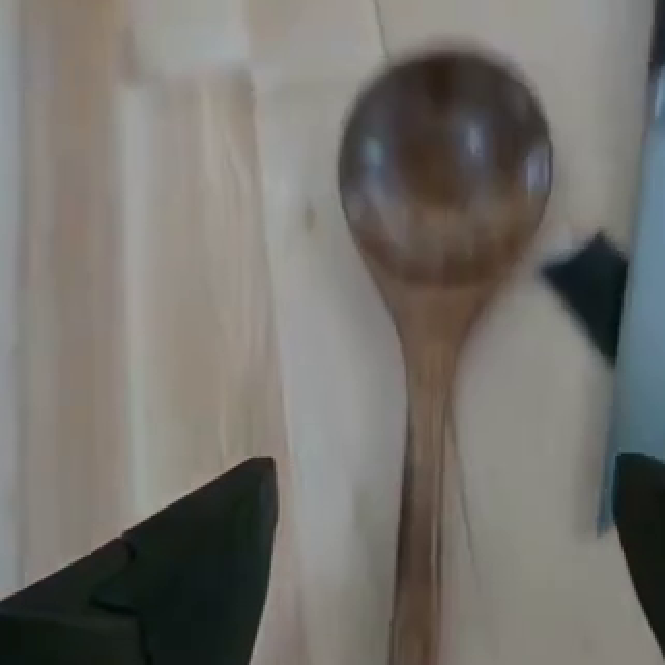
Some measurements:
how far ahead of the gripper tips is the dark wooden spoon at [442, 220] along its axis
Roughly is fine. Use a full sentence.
Along where the gripper points, the separation between its tips and the dark wooden spoon at [442, 220] is 9 centimeters.
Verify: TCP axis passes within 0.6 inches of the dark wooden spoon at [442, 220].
no
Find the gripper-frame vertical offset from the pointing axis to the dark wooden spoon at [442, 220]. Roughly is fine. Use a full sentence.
The up/down offset of the dark wooden spoon at [442, 220] from the tool axis, in the gripper's own frame, is 3 centimeters up.
